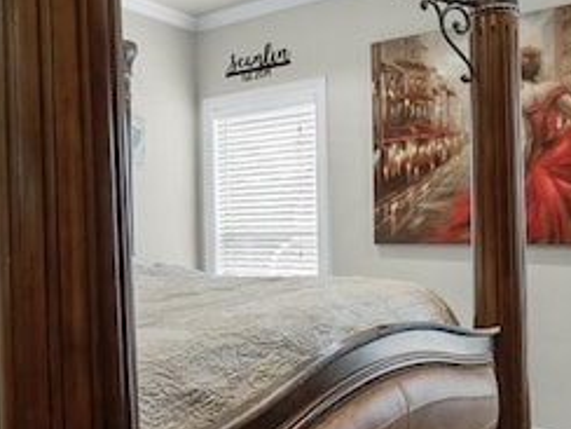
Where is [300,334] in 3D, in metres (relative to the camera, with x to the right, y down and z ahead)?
(0.03, 0.28, 1.57)

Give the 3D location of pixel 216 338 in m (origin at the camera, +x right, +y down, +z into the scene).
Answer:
(-0.14, 0.25, 1.39)

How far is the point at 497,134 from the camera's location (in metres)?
2.43

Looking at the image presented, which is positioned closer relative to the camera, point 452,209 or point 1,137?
point 1,137

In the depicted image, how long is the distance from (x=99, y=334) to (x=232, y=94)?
4.06m

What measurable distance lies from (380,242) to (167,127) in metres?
1.66

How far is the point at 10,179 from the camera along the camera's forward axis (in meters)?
0.77

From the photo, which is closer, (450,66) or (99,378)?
(99,378)

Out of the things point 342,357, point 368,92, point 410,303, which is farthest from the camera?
point 368,92

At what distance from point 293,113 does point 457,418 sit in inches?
109

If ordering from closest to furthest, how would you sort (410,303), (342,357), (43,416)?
1. (43,416)
2. (342,357)
3. (410,303)

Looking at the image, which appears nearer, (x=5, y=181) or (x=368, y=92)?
(x=5, y=181)

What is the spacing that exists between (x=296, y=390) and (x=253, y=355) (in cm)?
11

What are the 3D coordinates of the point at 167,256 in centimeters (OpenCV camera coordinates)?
(-80, 29, 464)

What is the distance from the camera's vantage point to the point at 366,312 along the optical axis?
1.90 metres

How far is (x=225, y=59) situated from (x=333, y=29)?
0.86m

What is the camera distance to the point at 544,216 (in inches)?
136

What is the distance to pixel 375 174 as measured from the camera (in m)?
4.08

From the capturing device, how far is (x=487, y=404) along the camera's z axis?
226cm

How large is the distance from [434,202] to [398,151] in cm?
36

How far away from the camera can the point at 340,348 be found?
1551mm

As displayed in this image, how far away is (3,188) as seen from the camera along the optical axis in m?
0.78

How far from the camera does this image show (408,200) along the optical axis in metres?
3.95
